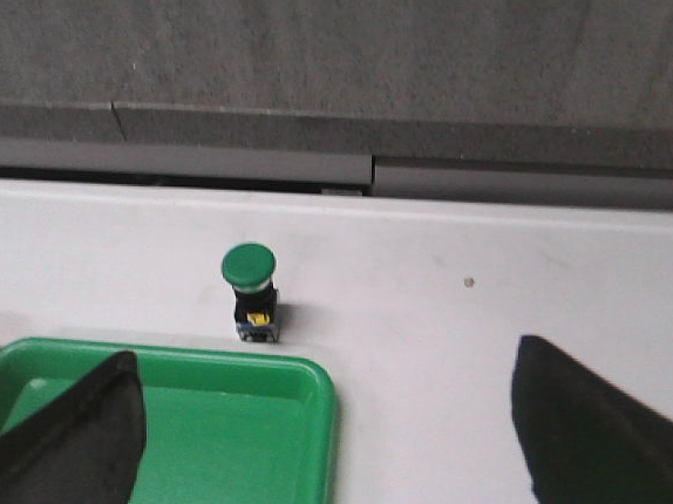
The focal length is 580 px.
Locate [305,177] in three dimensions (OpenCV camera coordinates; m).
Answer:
(-0.030, -0.072, 0.555)

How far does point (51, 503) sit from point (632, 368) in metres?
0.438

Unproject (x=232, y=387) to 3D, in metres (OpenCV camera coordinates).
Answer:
(-0.074, 0.097, 0.416)

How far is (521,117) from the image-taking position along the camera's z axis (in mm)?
469

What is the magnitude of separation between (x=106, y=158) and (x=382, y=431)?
36.7cm

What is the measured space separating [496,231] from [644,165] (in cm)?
12.8

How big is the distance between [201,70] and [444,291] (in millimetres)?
296

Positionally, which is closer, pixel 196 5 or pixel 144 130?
pixel 144 130

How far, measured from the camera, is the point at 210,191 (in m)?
0.561

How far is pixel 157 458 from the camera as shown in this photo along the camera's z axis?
391 mm

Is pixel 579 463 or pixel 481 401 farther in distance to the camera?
pixel 481 401

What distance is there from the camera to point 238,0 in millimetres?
614

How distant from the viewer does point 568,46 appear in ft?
1.773

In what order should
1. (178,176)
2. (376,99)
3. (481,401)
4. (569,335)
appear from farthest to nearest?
1. (178,176)
2. (376,99)
3. (569,335)
4. (481,401)

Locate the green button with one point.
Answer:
[251,284]

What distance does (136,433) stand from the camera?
108 mm

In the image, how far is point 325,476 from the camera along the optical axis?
36.2cm

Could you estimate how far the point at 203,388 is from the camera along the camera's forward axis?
0.419 meters
